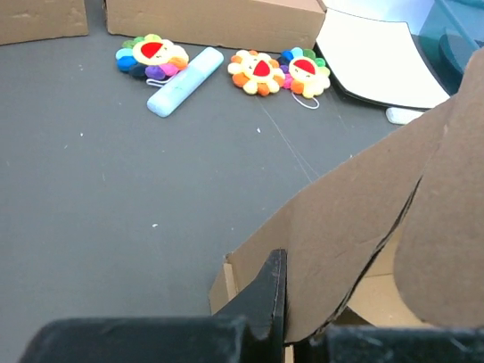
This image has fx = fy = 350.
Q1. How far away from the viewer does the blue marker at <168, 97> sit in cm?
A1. 33.7cm.

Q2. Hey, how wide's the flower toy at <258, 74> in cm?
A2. 6.8cm.

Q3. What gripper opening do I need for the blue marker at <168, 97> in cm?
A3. 2.3cm.

